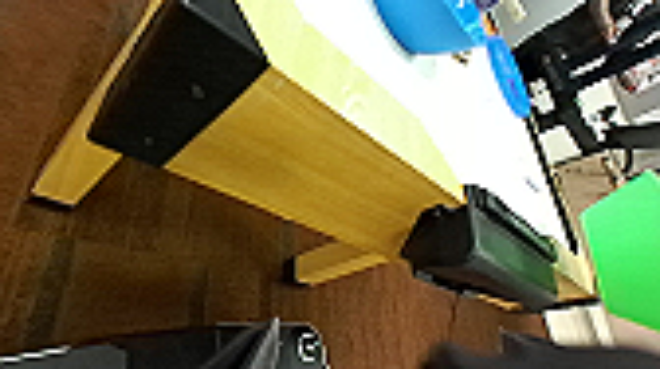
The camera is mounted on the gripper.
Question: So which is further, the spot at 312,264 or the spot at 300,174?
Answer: the spot at 312,264

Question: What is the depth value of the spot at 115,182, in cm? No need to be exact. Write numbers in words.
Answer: eighty-nine centimetres

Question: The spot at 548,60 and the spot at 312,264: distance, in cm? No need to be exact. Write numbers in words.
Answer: one hundred eighty-four centimetres

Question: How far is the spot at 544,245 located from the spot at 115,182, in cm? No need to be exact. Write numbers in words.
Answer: ninety-two centimetres

